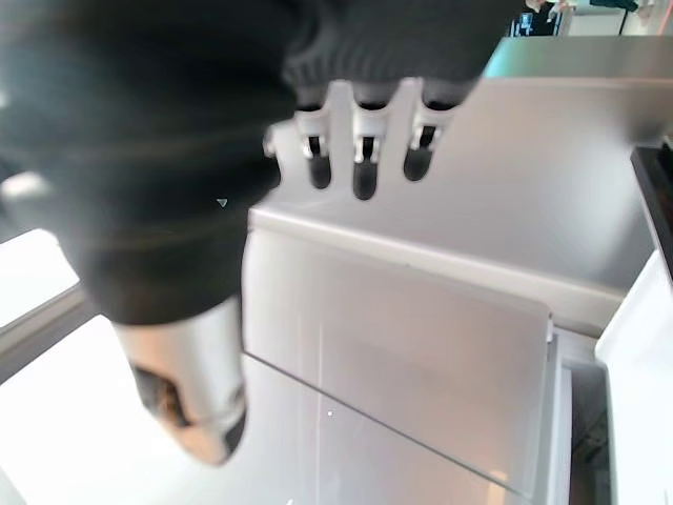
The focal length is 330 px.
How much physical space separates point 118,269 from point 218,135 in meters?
0.036

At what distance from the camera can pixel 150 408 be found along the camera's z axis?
0.096m

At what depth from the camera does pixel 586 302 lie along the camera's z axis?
766 millimetres

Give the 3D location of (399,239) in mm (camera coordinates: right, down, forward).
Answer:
(219, -82, 928)

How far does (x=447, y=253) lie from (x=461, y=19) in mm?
858

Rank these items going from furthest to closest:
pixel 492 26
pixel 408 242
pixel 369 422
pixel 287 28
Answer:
1. pixel 408 242
2. pixel 369 422
3. pixel 492 26
4. pixel 287 28

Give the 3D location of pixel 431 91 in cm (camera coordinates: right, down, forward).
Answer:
(4.3, -7.0, 13.1)

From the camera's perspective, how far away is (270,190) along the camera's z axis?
7.9 cm

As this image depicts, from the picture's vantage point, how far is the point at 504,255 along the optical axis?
0.811 m

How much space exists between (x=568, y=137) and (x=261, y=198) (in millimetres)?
747

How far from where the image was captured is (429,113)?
0.499 feet

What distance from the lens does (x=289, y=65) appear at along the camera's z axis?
0.065 metres

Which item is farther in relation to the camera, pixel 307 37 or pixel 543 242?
pixel 543 242

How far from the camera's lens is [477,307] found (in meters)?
0.829

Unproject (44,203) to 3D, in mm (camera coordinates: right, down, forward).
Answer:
(-53, -12, 63)

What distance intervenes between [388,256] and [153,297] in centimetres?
92.3

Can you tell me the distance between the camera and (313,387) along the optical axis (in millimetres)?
708

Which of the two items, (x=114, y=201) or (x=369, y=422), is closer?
(x=114, y=201)

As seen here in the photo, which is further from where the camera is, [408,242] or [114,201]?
[408,242]

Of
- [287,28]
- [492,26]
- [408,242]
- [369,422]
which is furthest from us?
[408,242]

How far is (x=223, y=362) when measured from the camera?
94mm

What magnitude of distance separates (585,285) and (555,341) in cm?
14.5
